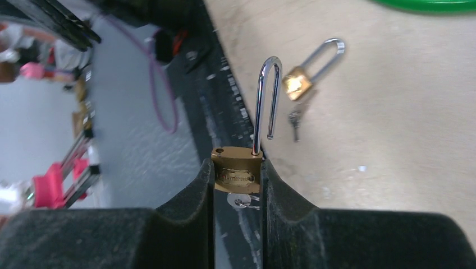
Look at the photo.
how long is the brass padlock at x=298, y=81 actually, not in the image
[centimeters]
7.4 centimeters.
